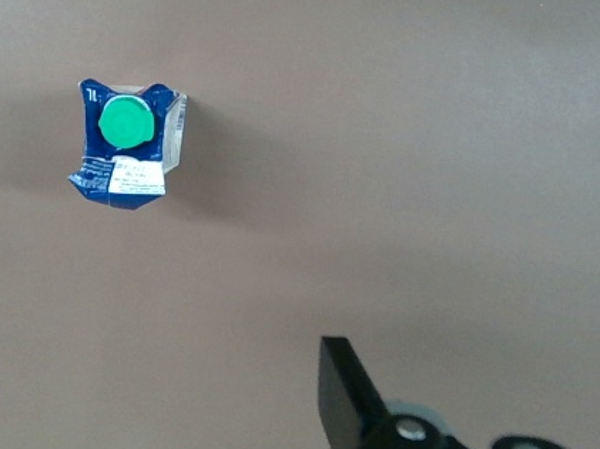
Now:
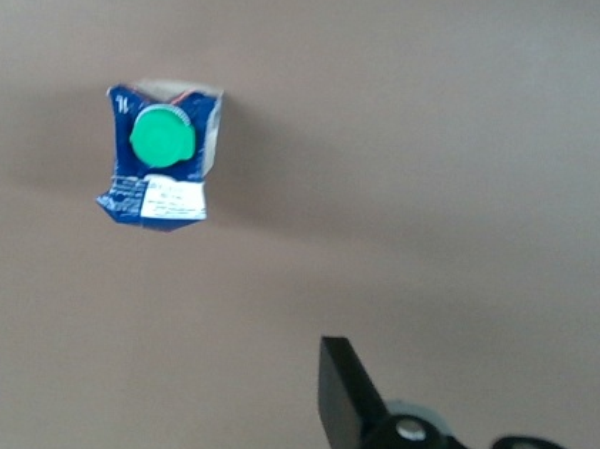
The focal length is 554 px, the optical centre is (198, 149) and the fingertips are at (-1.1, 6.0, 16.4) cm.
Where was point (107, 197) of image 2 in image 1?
[78, 175]
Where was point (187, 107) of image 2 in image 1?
[149, 96]
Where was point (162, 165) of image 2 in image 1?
[127, 147]
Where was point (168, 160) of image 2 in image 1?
[132, 142]
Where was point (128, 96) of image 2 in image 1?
[97, 88]
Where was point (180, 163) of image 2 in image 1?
[143, 144]
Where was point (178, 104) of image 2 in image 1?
[141, 95]
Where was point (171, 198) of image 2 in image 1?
[135, 176]
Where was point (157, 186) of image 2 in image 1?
[123, 165]
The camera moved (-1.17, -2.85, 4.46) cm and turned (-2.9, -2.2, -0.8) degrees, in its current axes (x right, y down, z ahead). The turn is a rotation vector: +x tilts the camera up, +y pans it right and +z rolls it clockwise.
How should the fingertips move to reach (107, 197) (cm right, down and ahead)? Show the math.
Match in image 1: (78, 175)
Lens distortion: small
Corrected for the turn = (78, 175) rotated by (2.9, 2.2, 0.8) degrees = (100, 145)
Disparity in y = 145 - 197 = -52 px
Pixels from centre = 145 - 149 = -4 px
Depth = (focal length × move down - pixels from centre × move ahead) / disparity = (554 × (-2.85) - (-4) × 4.46) / (-52) = (-1578.9 - (-17.84)) / (-52) = -1561.06 / (-52) = 30.0 cm
Right of the camera = (x - centre x) × depth / focal length = (107 - 198) × 30.0 / 554 = -4.9 cm
Down from the camera = (y - centre y) × depth / focal length = (197 - 149) × 30.0 / 554 = 2.6 cm
Offset = (right, down, depth) - fingertips = (-4.9, 2.6, 30.0) - (-1.1, 6.0, 16.4) = (-3.8, -3.4, 13.6) cm
Would the fingertips close on that exact spot? no
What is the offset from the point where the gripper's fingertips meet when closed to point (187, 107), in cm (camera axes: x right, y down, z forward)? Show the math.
Match in image 1: (149, 96)
Lens distortion: small
Corrected for the turn = (149, 96) rotated by (2.9, 2.2, 0.8) degrees = (171, 67)
Disparity in y = 67 - 107 = -40 px
Pixels from centre = 67 - 149 = -82 px
Depth = (focal length × move down - pixels from centre × move ahead) / disparity = (554 × (-2.85) - (-82) × 4.46) / (-40) = (-1578.9 - (-365.72)) / (-40) = -1213.18 / (-40) = 30.3 cm
Right of the camera = (x - centre x) × depth / focal length = (187 - 198) × 30.3 / 554 = -0.6 cm
Down from the camera = (y - centre y) × depth / focal length = (107 - 149) × 30.3 / 554 = -2.3 cm
Offset = (right, down, depth) - fingertips = (-0.6, -2.3, 30.3) - (-1.1, 6.0, 16.4) = (0.5, -8.3, 13.9) cm
Would the fingertips close on that exact spot? no
